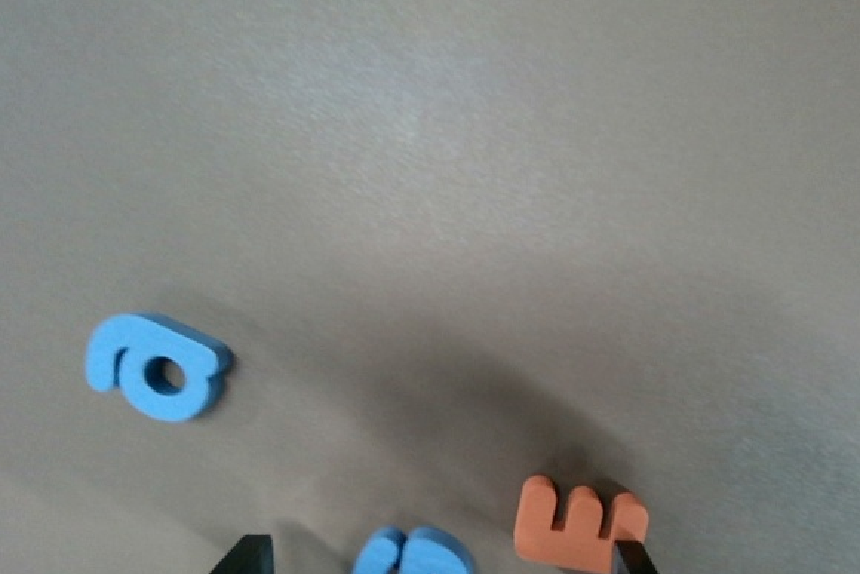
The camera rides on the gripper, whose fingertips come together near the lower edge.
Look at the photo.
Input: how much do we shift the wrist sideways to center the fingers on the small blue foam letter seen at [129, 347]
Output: left 79mm
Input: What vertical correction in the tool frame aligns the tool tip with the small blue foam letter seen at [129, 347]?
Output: up 64mm
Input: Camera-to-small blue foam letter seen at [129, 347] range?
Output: 146mm
